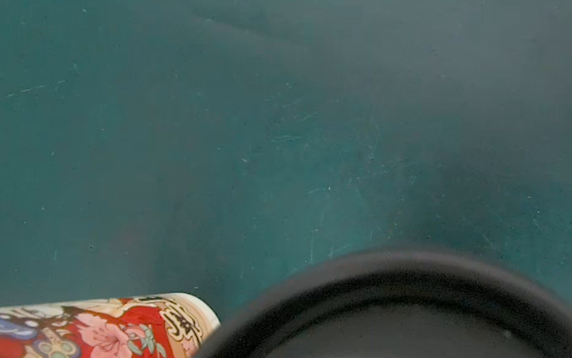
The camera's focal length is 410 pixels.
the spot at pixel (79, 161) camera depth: 29.0 centimeters
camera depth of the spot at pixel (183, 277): 26.0 centimeters
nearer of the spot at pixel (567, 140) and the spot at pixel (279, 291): The spot at pixel (279, 291)
